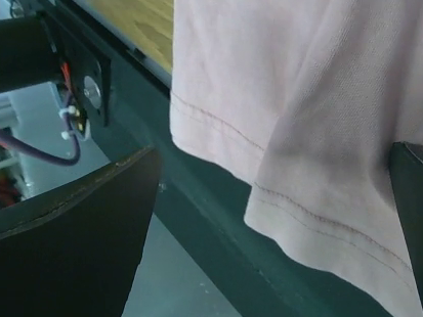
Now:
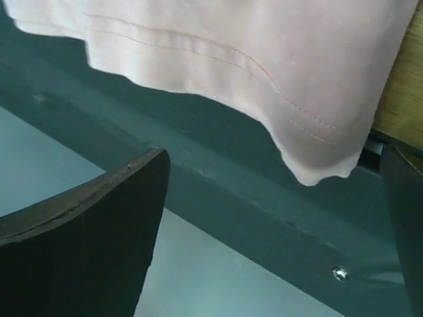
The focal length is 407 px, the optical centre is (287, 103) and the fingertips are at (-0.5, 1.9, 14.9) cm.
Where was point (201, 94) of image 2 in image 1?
[346, 280]
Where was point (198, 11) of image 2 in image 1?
[366, 211]
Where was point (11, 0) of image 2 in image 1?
[177, 123]
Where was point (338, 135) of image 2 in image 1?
out of view
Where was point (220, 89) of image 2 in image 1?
[368, 282]
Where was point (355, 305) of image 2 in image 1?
out of view
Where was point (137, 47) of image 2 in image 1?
[298, 226]
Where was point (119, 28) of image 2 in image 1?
[285, 205]
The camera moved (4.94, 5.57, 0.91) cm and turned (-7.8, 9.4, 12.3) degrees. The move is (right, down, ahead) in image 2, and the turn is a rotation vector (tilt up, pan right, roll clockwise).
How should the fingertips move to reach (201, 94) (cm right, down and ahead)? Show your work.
Match in image 1: (346, 280)
Lens distortion: small
Without the rotation = (346, 280) rotated by (7.8, -9.4, -12.3) degrees = (306, 207)
Shift in y = 207 − 94 = 113 px
Pixels from centre = 207 − 103 = 104 px
Depth = (focal length × move down − pixels from centre × move ahead) / shift = (407 × 5.57 − 104 × 0.91) / 113 = (2266.99 − 94.64) / 113 = 2172.35 / 113 = 19.2 cm
Right of the camera = (x − centre x) × depth / focal length = (201 − 287) × 19.2 / 407 = -4.1 cm
Down from the camera = (y − centre y) × depth / focal length = (94 − 103) × 19.2 / 407 = -0.4 cm
Offset = (right, down, depth) − fingertips = (-4.1, -0.4, 19.2) − (-0.5, 1.9, 14.9) = (-3.6, -2.3, 4.3) cm
Would the fingertips close on that exact spot? no
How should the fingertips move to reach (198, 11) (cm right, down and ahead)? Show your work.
Match in image 1: (366, 211)
Lens distortion: small
Without the rotation = (366, 211) rotated by (7.8, -9.4, -12.3) degrees = (312, 141)
Shift in y = 141 − 11 = 130 px
Pixels from centre = 141 − 103 = 38 px
Depth = (focal length × move down − pixels from centre × move ahead) / shift = (407 × 5.57 − 38 × 0.91) / 130 = (2266.99 − 34.58) / 130 = 2232.41 / 130 = 17.2 cm
Right of the camera = (x − centre x) × depth / focal length = (198 − 287) × 17.2 / 407 = -3.8 cm
Down from the camera = (y − centre y) × depth / focal length = (11 − 103) × 17.2 / 407 = -3.9 cm
Offset = (right, down, depth) − fingertips = (-3.8, -3.9, 17.2) − (-0.5, 1.9, 14.9) = (-3.3, -5.8, 2.3) cm
Would the fingertips close on that exact spot? no
